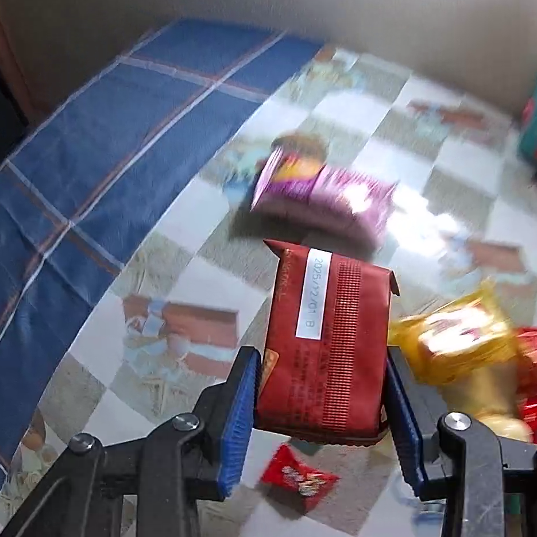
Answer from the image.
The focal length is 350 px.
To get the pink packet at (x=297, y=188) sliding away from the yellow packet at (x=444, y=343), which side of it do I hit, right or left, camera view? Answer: Right.
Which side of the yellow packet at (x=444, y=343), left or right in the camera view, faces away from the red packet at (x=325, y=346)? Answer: Right.
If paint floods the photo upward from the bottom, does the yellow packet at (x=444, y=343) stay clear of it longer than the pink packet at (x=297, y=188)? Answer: No.
